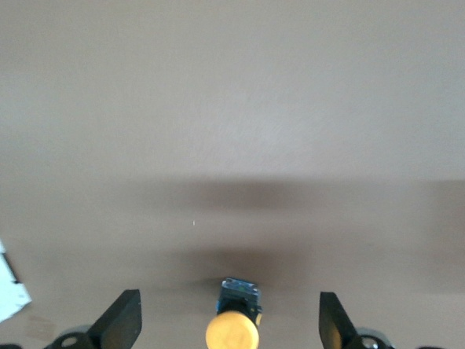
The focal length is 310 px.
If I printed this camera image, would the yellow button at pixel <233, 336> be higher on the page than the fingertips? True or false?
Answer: false
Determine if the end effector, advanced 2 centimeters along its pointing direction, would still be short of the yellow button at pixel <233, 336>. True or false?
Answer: true
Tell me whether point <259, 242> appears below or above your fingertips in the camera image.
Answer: above
